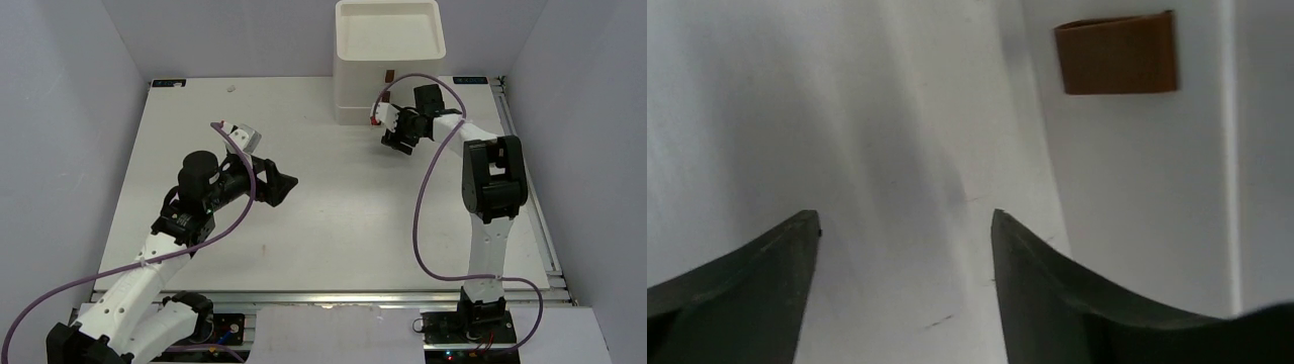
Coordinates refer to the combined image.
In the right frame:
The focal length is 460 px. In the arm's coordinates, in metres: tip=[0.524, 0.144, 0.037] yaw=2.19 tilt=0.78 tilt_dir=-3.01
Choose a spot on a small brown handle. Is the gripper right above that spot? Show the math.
Small brown handle: pixel (1117, 52)
Where the gripper would land: (889, 210)
Offset right in the picture ≈ 0.043 m
Offset up in the picture ≈ 0.054 m
Picture right, in the arm's axes = (cos(yaw), sin(yaw)) = (cos(2.19), sin(2.19)) = (-0.580, 0.814)
Picture up, in the arm's axes = (-sin(yaw), cos(yaw)) = (-0.814, -0.580)
Move = offset right × picture right + offset up × picture up = 0.043 × (-0.580, 0.814) + 0.054 × (-0.814, -0.580) = (-0.069, 0.004) m
New position = tip + move = (0.524, 0.144) + (-0.069, 0.004) = (0.455, 0.148) m
Distance to move = √((-0.069)² + 0.004²) = 0.069 m
Lined up (within 0.02 m)? 0.069 ≥ 0.02, so no
